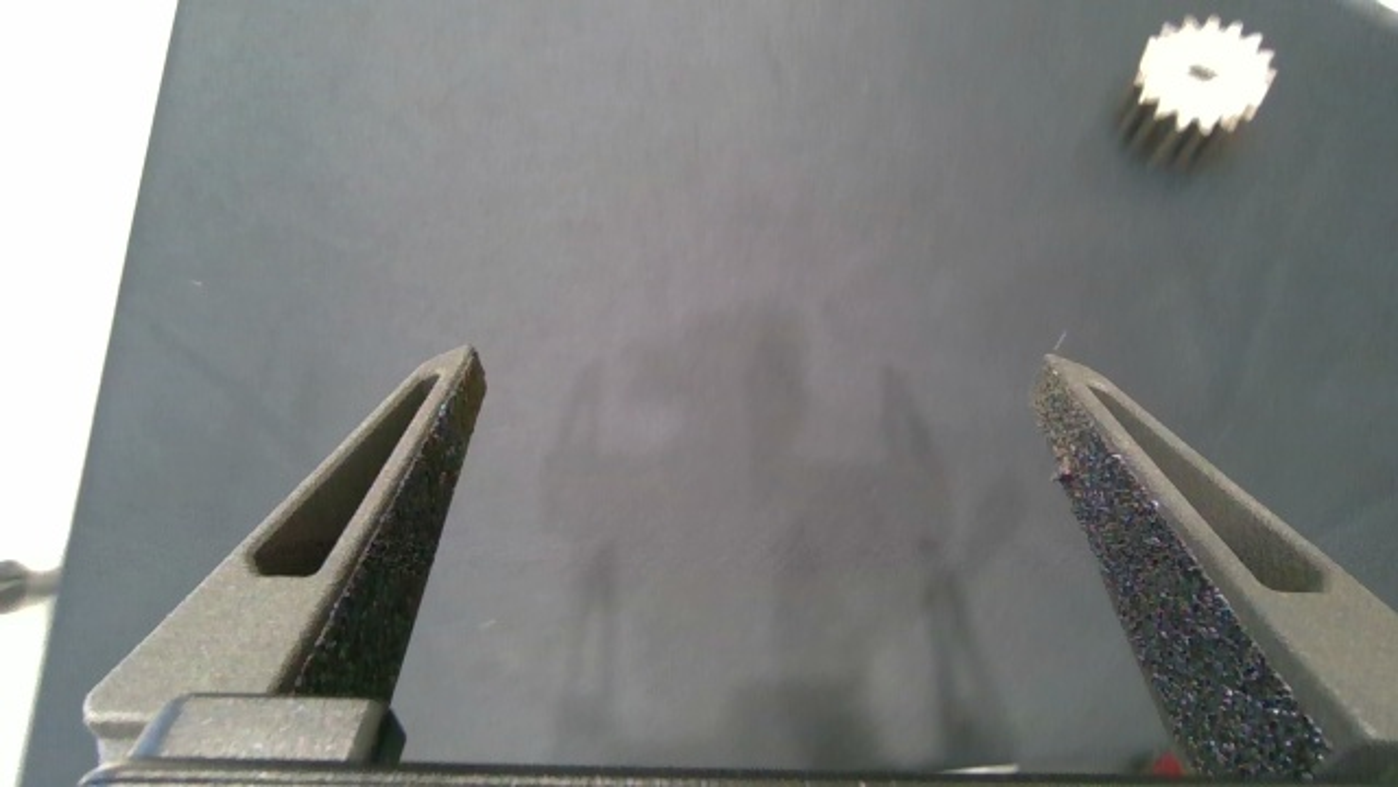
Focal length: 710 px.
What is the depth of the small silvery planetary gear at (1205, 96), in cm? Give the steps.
Actual size ≈ 4.0 cm
Edge pixels: (1139, 68), (1252, 116)
Apparent size = √((1252 - 1139)² + (116 - 68)²) = 123 px
Depth = focal length × actual size / apparent size = 710 × 4.0 / 123 = 23.1 cm
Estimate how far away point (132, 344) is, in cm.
27.6
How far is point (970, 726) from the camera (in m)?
0.205
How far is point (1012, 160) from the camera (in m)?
0.272
